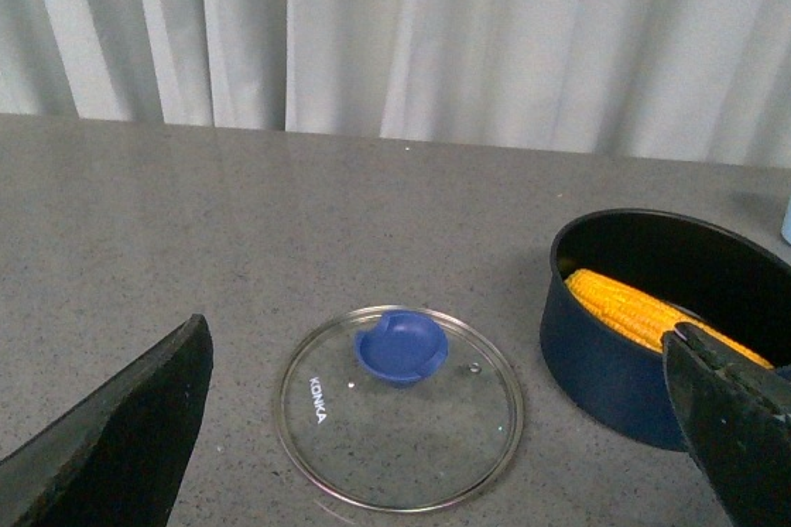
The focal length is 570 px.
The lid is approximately 167 mm in width.
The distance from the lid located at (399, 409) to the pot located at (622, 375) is 144 mm.
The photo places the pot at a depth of 343 mm.
